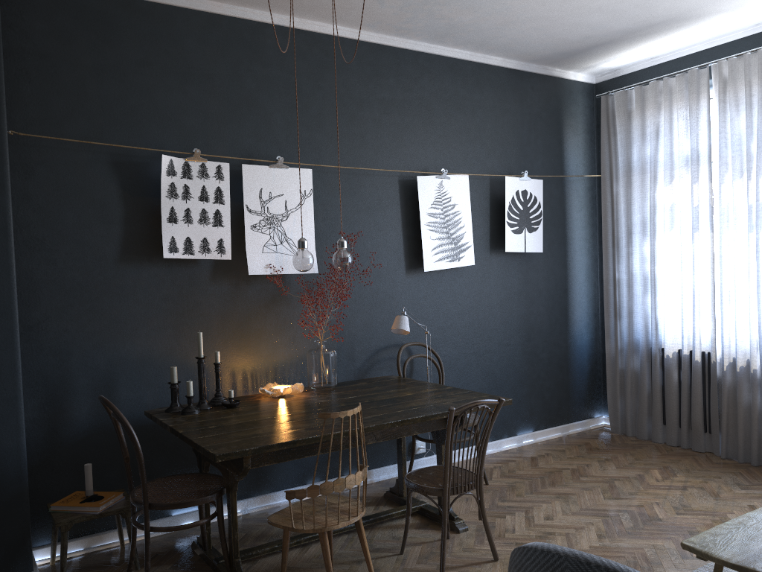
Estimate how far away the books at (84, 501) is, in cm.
325.3
